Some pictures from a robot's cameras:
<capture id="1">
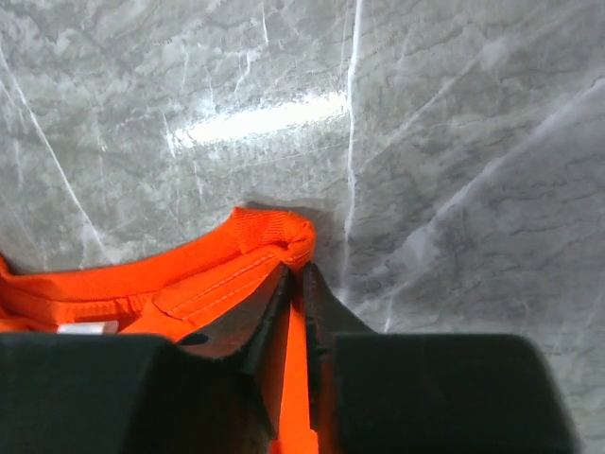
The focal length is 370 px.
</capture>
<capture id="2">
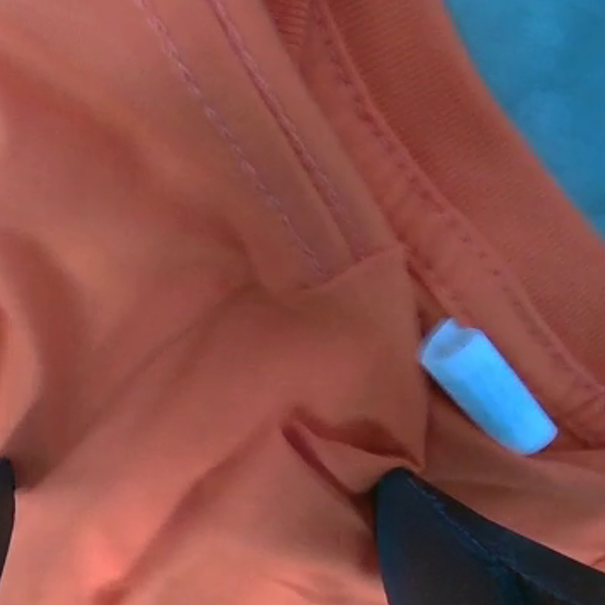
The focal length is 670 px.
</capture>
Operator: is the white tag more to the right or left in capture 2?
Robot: right
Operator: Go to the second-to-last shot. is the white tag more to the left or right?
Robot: left
